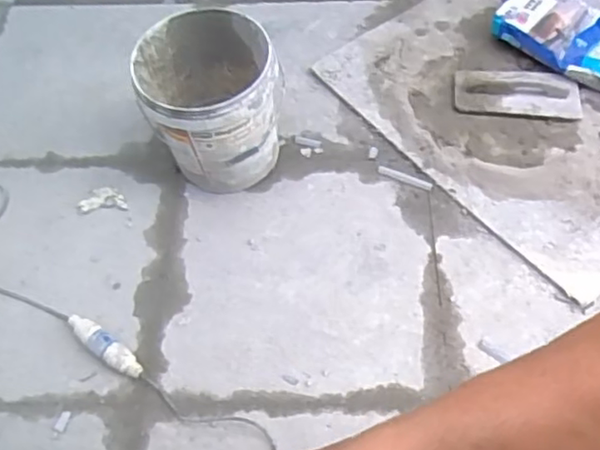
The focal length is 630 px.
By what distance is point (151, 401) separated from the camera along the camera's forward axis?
120.0 centimetres

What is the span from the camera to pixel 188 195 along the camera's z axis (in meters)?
1.442

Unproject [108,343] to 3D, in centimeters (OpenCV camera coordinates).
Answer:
(-36.9, 22.9, 121.9)

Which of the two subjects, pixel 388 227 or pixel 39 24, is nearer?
pixel 388 227

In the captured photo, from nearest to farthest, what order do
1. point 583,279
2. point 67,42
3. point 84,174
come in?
point 583,279 < point 84,174 < point 67,42

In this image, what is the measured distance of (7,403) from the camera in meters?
1.194

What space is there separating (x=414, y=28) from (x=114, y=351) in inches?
43.99

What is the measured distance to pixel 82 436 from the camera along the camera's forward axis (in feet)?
3.794

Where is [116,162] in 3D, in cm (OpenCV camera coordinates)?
(-43.5, -14.8, 148.8)

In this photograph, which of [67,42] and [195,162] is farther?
[67,42]

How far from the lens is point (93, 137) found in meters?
1.534

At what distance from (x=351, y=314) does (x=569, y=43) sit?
0.898 meters

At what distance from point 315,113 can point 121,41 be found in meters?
0.576

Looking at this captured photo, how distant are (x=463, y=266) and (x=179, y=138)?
65.7cm

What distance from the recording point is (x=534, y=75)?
1540 mm

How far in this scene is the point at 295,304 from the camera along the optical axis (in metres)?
1.298

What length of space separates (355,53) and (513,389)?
57.81 inches

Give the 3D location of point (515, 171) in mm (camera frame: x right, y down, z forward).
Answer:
(493, -122, 1417)

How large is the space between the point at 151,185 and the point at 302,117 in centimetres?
39.8

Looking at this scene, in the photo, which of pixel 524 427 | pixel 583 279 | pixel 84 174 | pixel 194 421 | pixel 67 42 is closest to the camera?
pixel 524 427

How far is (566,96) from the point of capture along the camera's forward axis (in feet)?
5.000

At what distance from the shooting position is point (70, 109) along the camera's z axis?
156.3 cm

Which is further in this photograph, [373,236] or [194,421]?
[373,236]
